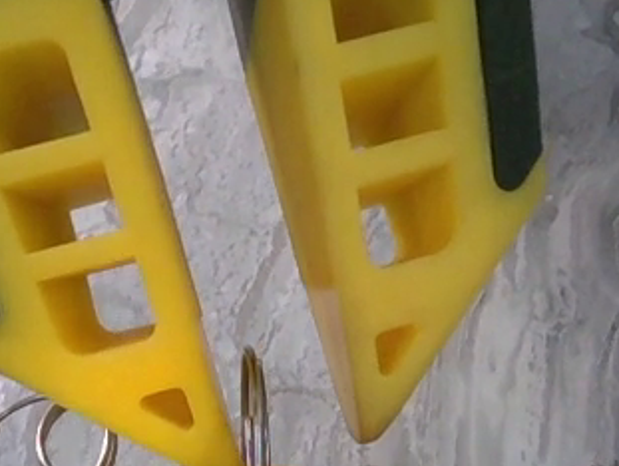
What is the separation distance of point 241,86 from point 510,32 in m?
0.21

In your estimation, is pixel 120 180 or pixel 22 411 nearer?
pixel 120 180

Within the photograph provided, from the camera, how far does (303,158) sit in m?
0.09

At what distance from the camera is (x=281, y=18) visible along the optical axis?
81mm

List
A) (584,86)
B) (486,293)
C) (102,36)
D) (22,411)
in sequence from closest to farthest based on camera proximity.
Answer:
(102,36)
(22,411)
(486,293)
(584,86)

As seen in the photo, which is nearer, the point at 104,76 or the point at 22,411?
the point at 104,76

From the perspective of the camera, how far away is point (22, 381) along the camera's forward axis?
83 mm

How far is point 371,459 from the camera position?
238mm

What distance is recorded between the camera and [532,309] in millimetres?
259

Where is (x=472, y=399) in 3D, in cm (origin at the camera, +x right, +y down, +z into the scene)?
(5.0, 5.2, 24.7)

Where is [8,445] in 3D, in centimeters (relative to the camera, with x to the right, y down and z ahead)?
(-9.3, 6.6, 23.4)

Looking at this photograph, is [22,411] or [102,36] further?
[22,411]

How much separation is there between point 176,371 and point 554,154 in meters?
0.23

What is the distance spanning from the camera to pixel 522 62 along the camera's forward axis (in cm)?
8.4

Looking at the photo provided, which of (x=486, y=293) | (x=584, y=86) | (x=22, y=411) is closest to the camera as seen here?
(x=22, y=411)

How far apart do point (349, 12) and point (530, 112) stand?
0.074 ft

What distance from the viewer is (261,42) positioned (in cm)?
10.0

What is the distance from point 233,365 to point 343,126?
17.5cm

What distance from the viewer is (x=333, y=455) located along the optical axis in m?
0.24

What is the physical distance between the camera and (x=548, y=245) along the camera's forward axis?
0.879ft

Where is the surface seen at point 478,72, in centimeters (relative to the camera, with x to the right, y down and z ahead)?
(1.8, -1.7, 8.4)

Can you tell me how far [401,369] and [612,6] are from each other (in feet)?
0.86
